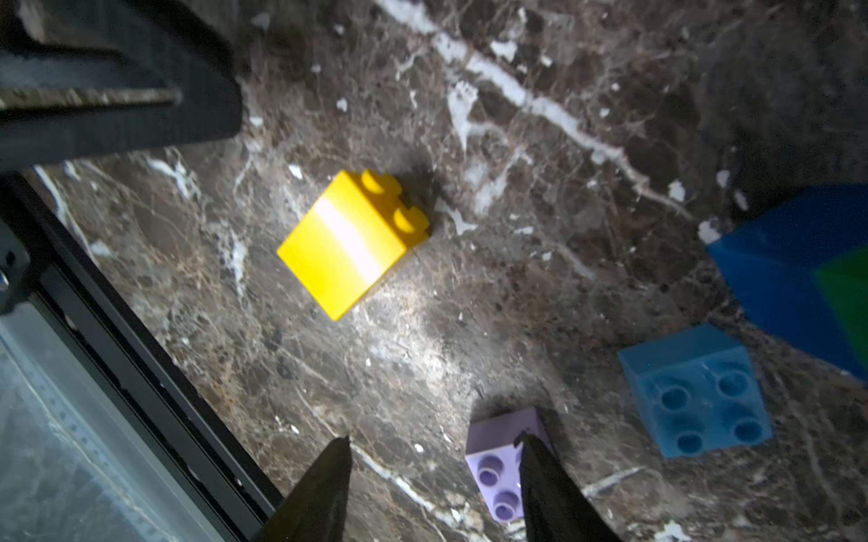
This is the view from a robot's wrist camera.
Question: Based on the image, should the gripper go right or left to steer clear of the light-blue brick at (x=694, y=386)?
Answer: Left

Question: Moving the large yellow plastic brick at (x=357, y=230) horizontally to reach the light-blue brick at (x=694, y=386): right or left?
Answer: Right

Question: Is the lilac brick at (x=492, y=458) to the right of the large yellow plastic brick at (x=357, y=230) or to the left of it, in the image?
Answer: Right

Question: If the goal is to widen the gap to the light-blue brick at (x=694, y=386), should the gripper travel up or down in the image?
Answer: Down

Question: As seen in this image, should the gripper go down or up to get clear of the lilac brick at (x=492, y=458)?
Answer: Up

